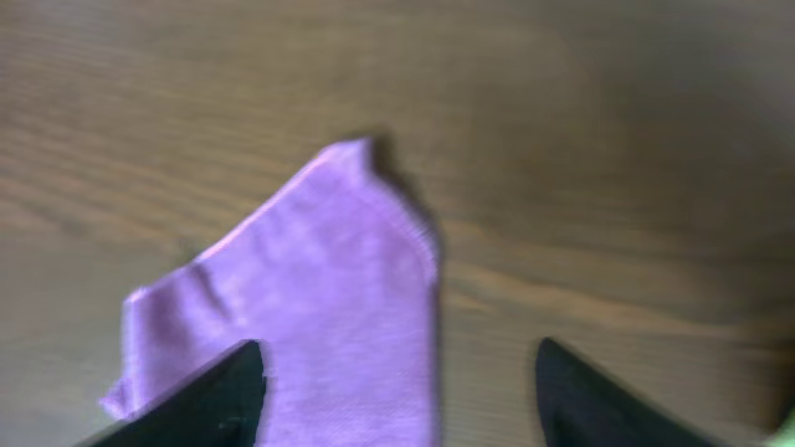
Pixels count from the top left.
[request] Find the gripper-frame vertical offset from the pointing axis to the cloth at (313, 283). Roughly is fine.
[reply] Down: 7 cm.
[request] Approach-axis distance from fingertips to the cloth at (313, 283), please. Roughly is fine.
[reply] Approximately 14 cm.
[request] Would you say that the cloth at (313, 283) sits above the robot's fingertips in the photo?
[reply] Yes.
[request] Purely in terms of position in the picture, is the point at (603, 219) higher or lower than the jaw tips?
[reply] Higher.
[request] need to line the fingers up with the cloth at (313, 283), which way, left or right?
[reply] Left.
